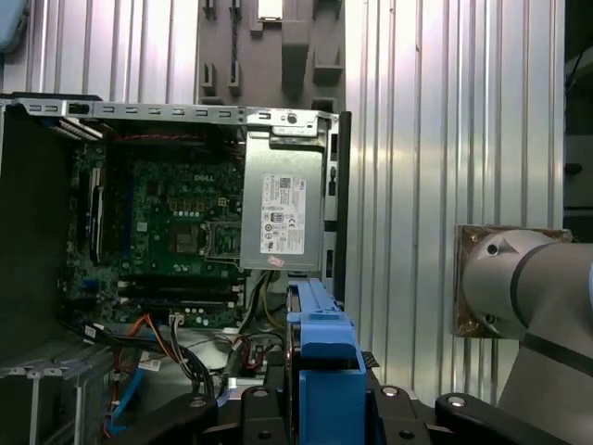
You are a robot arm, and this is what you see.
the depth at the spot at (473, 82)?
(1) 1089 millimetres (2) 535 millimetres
2
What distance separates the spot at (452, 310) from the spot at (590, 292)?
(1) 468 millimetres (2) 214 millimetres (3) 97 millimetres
2
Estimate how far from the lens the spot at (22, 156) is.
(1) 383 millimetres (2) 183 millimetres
1
